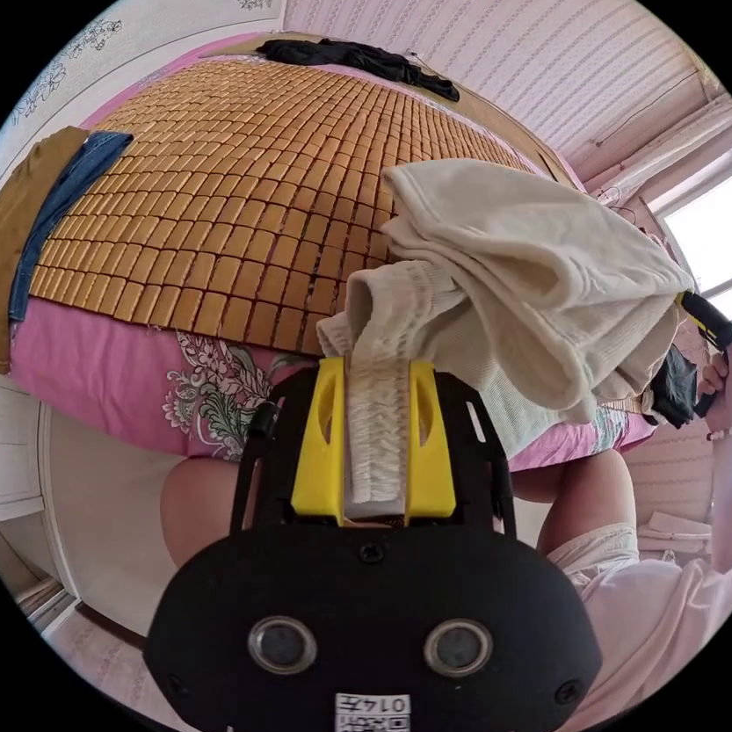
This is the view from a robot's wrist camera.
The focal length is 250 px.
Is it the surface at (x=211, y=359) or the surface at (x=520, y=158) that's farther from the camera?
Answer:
the surface at (x=520, y=158)
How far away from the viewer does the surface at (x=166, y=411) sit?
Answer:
0.166 m
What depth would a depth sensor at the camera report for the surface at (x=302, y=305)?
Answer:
0.214 m
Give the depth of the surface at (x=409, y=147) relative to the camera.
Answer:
0.340 m
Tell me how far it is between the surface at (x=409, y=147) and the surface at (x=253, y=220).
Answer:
0.342 m
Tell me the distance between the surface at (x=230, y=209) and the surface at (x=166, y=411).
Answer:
0.206 m
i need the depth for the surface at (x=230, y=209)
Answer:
0.207 m
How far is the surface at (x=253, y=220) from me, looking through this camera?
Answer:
0.213 m
